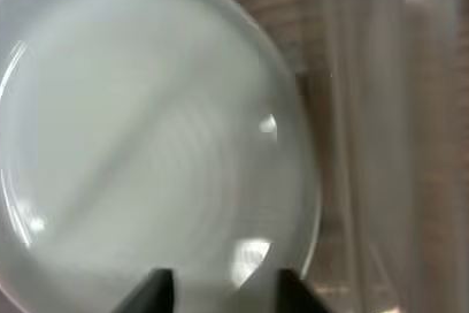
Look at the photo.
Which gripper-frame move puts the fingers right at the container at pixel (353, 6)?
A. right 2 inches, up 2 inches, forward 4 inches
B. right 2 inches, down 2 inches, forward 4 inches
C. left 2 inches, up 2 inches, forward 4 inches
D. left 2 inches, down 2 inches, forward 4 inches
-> A
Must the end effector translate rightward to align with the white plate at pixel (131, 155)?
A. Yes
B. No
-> B
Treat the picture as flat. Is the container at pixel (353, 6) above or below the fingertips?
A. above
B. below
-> A
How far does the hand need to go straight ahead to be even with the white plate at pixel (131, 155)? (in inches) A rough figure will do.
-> 4 inches.
